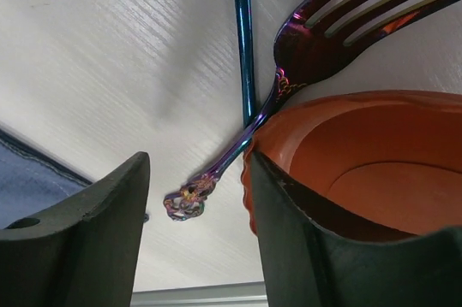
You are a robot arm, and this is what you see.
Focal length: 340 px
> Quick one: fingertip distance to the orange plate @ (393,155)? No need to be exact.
8 cm
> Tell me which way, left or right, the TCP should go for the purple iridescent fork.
Right
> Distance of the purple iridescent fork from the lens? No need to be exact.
11 cm
